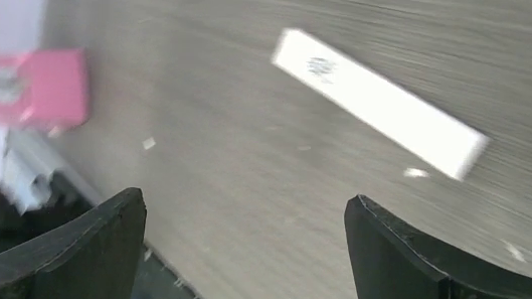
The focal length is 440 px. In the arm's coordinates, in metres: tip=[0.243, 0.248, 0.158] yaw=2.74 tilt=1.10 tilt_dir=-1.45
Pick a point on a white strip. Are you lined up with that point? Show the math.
White strip: pixel (429, 133)
Spot straight below the gripper: (421, 180)
Gap right in the image ≈ 0.006 m
Gap up in the image ≈ 0.027 m
Image right, in the arm's axes = (cos(yaw), sin(yaw)) = (cos(2.74), sin(2.74)) = (-0.920, 0.391)
Image up, in the arm's axes = (-sin(yaw), cos(yaw)) = (-0.391, -0.920)
Move = gap right × image right + gap up × image up = 0.006 × (-0.920, 0.391) + 0.027 × (-0.391, -0.920) = (-0.016, -0.022) m
Goal = tip + move = (0.243, 0.248) + (-0.016, -0.022) = (0.227, 0.226) m
Length of the move = √((-0.016)² + (-0.022)²) = 0.027 m
Lined up (within 0.02 m)? 0.027 ≥ 0.02, so no
